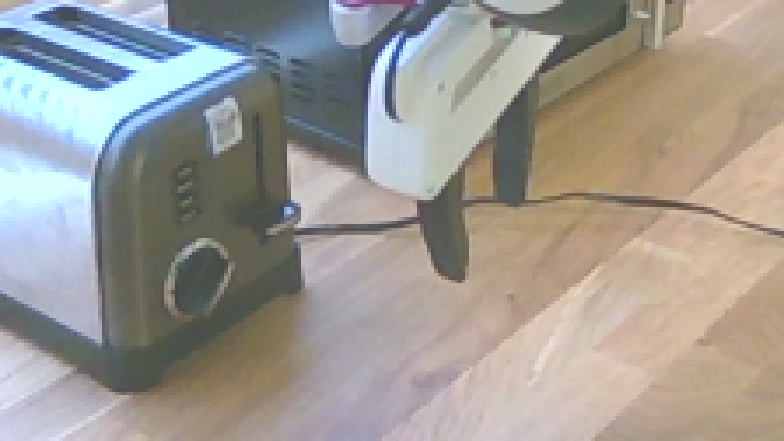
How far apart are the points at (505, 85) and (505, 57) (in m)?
0.02
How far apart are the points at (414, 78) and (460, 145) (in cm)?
6.4
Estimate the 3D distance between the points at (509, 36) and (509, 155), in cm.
10.5
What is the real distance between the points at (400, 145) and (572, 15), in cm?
15.4
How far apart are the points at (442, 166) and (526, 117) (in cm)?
12.7
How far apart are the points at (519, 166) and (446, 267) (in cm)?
7.8
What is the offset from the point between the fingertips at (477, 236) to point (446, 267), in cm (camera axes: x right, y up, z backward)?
-2.0, -1.6, 3.1
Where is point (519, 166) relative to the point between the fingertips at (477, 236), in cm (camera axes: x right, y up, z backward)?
2.5, 4.1, 0.2
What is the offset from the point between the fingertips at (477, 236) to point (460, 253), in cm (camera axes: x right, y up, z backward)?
-1.3, -0.7, 4.7
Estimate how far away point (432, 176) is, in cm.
70.0
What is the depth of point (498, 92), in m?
0.75
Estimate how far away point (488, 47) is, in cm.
72.7
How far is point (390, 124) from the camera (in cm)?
68.4
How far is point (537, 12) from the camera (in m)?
0.56
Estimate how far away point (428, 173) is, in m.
0.69
